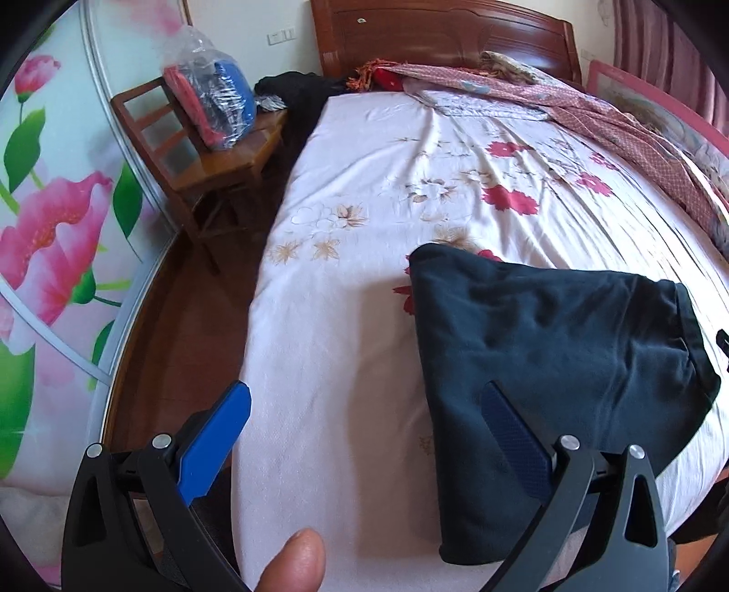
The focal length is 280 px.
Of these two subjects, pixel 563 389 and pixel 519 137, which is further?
pixel 519 137

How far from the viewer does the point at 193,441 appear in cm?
6.6

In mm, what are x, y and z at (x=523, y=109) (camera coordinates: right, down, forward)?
(585, -724, 718)

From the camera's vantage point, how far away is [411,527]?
6.19 inches

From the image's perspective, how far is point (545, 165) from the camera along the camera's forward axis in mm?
450

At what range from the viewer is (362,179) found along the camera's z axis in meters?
0.446

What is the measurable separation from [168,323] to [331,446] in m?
1.164

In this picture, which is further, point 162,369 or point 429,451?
point 162,369

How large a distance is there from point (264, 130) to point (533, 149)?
97.0cm

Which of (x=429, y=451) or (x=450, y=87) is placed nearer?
(x=429, y=451)

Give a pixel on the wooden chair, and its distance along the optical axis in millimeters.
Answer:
[201, 155], 894 millimeters

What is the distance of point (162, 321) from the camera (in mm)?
1024

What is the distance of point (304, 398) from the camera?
0.754 ft

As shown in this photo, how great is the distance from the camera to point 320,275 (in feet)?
1.036

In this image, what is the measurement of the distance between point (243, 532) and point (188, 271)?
133.6 cm

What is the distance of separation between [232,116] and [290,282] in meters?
0.949

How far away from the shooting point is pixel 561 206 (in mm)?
359

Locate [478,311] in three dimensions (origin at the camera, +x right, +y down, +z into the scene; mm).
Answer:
(94, 5, 219)

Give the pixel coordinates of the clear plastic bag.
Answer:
(210, 91)
